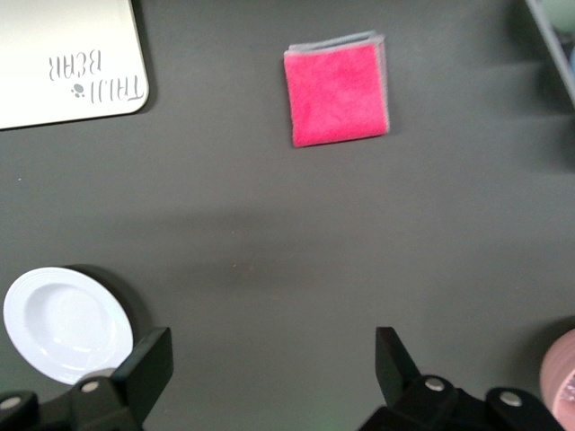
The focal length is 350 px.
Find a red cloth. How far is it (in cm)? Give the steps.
Pixel: (337, 93)
Edges: (332, 38), (344, 141)
Apparent size = √((344 - 332)² + (141 - 38)²) = 104 px
Real size ≈ 12.5 cm
Depth = focal length × real size / apparent size = 350 × 12.5 / 104 = 42.1 cm
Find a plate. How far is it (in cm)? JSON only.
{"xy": [66, 324], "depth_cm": 58.8}
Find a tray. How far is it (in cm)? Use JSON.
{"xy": [63, 63], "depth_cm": 47.2}
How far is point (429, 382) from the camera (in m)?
0.105
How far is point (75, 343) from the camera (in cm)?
59.5
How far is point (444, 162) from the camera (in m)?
0.454
